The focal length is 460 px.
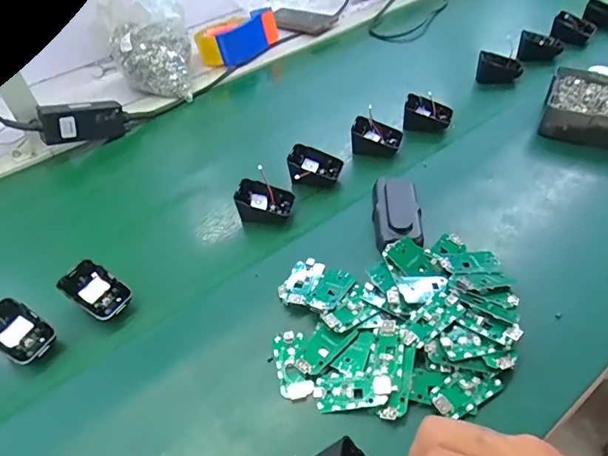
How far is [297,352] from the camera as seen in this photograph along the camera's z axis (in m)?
0.419

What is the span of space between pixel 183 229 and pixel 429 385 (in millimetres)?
467

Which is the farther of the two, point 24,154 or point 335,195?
point 24,154

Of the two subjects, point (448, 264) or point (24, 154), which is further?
point (24, 154)

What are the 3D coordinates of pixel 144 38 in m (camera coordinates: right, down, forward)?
(-0.269, -0.320, 0.770)

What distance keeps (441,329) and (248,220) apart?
0.863ft

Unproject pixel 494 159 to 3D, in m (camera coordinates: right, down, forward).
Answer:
(0.247, -0.089, 0.593)

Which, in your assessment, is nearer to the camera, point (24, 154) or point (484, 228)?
point (484, 228)

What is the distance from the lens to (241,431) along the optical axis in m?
0.382

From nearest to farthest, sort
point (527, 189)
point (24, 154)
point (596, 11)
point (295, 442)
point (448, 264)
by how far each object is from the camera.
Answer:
point (295, 442) < point (448, 264) < point (527, 189) < point (24, 154) < point (596, 11)

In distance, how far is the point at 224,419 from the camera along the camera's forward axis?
1.279 ft

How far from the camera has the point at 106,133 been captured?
707mm

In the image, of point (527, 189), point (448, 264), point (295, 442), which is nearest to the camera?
point (295, 442)

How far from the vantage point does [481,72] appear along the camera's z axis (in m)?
0.733

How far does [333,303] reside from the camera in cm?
43.8

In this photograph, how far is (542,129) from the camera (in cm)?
63.1

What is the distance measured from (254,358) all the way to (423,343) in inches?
6.08

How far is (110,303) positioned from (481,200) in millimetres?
433

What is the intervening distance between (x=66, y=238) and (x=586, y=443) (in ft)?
3.764

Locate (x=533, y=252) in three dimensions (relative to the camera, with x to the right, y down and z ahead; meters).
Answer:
(0.247, 0.027, 0.490)

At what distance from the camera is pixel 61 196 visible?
2.271ft

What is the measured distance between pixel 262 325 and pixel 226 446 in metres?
0.113

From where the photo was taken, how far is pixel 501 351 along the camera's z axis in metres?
0.394
